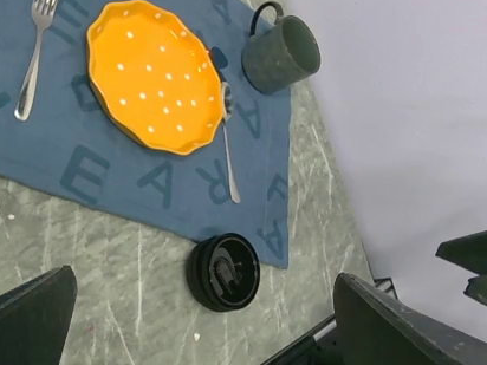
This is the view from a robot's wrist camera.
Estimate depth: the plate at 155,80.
0.569 m.
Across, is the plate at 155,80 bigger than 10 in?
No.
